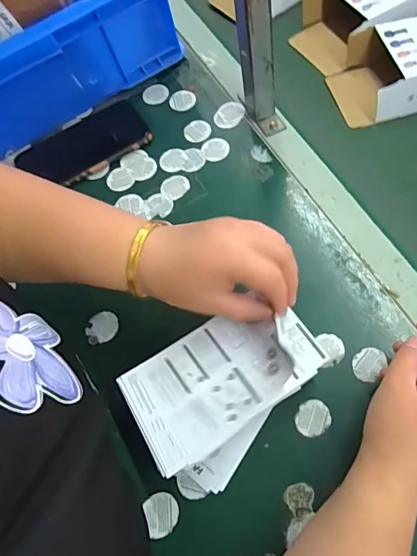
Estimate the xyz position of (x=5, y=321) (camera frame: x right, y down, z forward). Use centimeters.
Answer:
(-12.7, 2.9, 29.5)

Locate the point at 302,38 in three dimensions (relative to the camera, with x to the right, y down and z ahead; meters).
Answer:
(0.136, -0.333, 0.574)

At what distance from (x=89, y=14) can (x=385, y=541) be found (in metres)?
0.559

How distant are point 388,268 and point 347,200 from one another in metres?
0.093

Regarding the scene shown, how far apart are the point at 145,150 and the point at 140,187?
0.177 feet

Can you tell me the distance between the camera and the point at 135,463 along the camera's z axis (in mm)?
389

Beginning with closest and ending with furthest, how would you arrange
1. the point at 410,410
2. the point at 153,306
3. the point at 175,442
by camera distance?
the point at 410,410 < the point at 175,442 < the point at 153,306

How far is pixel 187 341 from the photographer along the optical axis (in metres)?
0.374

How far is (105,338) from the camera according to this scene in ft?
1.460

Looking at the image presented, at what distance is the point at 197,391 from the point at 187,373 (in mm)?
18

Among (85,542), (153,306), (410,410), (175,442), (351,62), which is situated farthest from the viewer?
(351,62)

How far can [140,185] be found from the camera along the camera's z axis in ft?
1.706

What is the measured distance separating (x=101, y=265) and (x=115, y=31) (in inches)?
12.55

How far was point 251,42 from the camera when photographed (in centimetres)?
43.6

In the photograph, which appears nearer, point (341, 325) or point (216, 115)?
point (341, 325)

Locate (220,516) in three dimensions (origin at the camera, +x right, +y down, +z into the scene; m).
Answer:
(0.013, 0.202, 0.351)

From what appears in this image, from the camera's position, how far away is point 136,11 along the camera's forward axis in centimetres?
50.2

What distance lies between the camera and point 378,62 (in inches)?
20.27

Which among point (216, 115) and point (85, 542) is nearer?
point (85, 542)

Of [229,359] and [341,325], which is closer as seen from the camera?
[229,359]

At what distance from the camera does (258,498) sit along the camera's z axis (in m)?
0.349

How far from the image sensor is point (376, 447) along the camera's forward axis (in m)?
0.287

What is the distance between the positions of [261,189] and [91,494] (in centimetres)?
34.0
